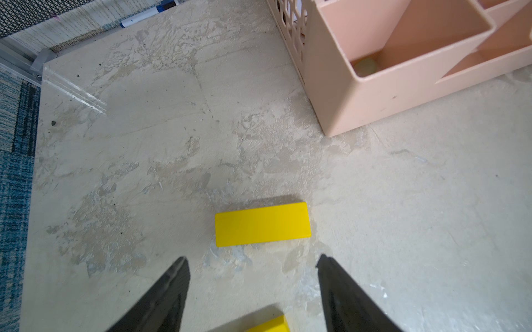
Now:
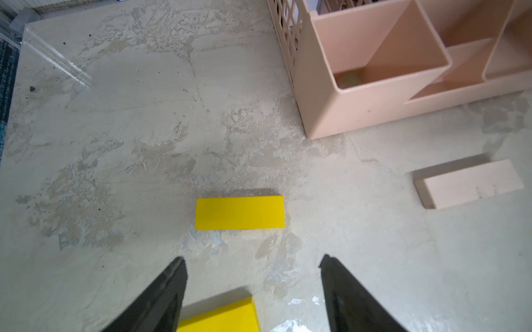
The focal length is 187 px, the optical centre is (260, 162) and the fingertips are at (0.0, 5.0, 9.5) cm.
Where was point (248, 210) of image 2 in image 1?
[270, 220]
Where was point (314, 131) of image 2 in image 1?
[332, 128]
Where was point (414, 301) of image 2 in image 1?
[476, 311]
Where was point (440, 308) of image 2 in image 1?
[510, 317]
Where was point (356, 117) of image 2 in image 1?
[380, 106]
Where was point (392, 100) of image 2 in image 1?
[421, 81]
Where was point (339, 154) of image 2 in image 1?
[362, 149]
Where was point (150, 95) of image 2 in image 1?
[159, 113]
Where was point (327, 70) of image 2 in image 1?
[343, 58]
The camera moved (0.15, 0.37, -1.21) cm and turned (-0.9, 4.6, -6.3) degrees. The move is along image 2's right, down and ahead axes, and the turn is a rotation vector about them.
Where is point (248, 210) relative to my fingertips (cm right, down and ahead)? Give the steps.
In image 1: (270, 220)
Lens distortion: small
Corrected for the turn = (270, 220) rotated by (0.9, -4.6, 6.3) degrees = (249, 217)
Parallax in y = 217 − 210 = 7 px, too small to triangulate
Depth by eye ≈ 18.8 cm
Right of the camera ≈ -1.1 cm
Down from the camera ≈ 4.5 cm
Offset = (right, down, depth) − fingertips = (-1.1, 4.5, 18.8) − (0.0, 5.0, 9.5) = (-1.1, -0.5, 9.3) cm
If I closed now, would that point be between the fingertips? no
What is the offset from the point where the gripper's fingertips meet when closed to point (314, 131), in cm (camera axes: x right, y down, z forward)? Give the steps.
In image 1: (332, 128)
Lens distortion: small
Corrected for the turn = (332, 128) rotated by (0.9, -4.6, 6.3) degrees = (319, 133)
Parallax in x = 319 − 314 = 5 px, too small to triangulate
Depth by eye ≈ 19.2 cm
Right of the camera ≈ 5.6 cm
Down from the camera ≈ -3.0 cm
Offset = (right, down, depth) − fingertips = (5.6, -3.0, 19.2) − (0.0, 5.0, 9.5) = (5.6, -8.0, 9.7) cm
If I closed now, would that point be between the fingertips? no
